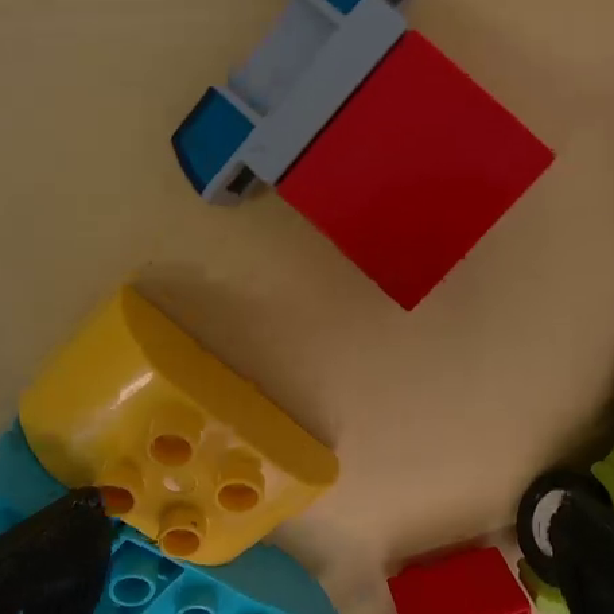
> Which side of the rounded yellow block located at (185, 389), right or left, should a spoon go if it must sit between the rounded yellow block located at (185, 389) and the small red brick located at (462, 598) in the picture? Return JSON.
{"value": "right"}
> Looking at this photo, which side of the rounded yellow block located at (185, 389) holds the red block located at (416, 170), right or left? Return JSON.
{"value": "right"}
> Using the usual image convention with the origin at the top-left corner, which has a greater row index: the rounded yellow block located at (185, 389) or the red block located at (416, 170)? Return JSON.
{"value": "the rounded yellow block"}
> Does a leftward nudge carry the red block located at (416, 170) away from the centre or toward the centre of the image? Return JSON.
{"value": "toward the centre"}
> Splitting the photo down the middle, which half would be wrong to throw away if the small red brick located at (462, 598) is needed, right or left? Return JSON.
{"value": "right"}
